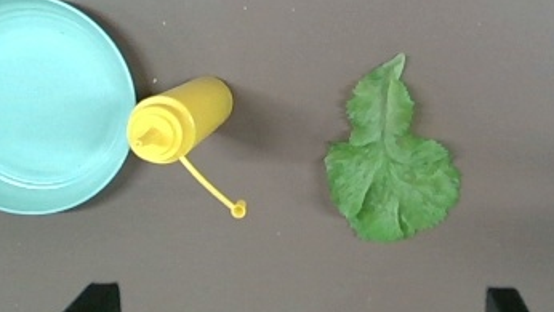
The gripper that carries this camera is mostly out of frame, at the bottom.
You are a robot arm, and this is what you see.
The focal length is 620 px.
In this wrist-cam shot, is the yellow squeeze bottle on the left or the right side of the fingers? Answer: Left.
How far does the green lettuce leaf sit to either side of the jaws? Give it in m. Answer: 0.055 m to the right.
